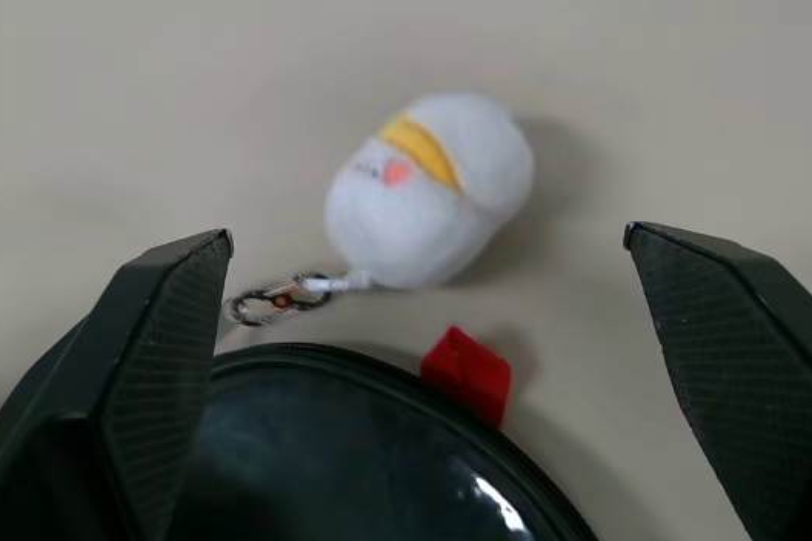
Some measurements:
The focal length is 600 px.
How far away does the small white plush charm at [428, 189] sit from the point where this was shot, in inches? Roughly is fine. I'd say 6 inches.
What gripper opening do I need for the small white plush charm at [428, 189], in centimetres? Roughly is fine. roughly 4 centimetres
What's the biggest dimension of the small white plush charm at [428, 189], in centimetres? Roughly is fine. 6 centimetres end to end.
